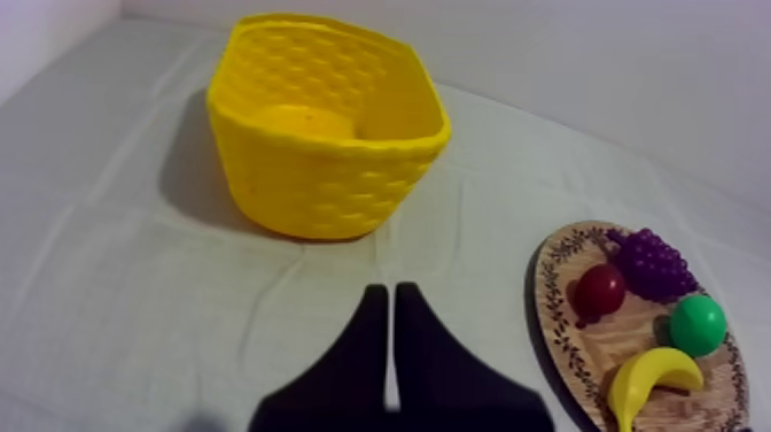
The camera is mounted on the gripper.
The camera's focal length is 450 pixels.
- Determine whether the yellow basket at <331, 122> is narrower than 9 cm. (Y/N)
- N
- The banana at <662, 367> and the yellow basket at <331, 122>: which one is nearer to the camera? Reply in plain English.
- Comparing the banana at <662, 367> and the yellow basket at <331, 122>, the smaller distance from the camera belongs to the banana.
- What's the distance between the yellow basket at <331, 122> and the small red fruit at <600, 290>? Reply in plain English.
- The small red fruit at <600, 290> lies at a distance from the yellow basket at <331, 122> of about 35.3 cm.
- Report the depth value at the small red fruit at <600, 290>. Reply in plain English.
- The scene depth at the small red fruit at <600, 290> is 38.0 cm.
